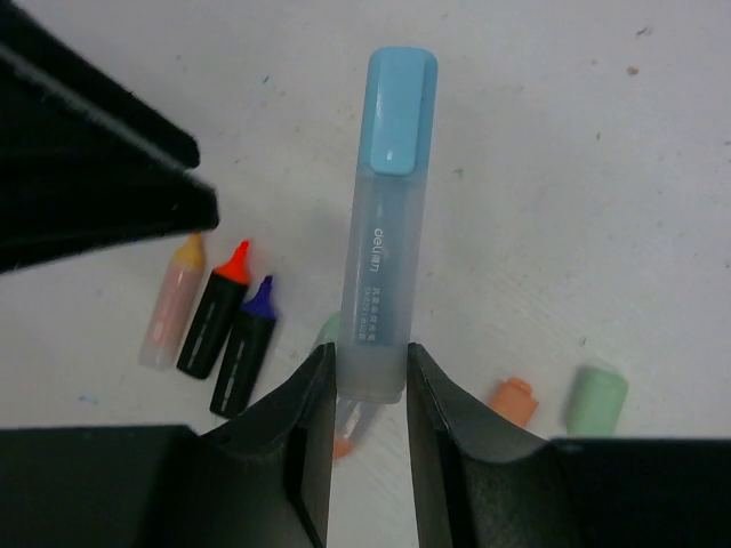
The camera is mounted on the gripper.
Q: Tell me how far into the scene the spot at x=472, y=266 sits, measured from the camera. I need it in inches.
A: 11.3
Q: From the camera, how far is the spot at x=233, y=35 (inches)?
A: 13.3
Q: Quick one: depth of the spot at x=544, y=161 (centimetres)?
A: 28.6
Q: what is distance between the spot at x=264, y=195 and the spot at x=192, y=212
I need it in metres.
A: 0.196
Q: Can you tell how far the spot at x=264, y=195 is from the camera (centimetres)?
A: 31.8
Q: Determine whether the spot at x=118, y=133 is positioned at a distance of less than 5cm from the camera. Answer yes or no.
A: no
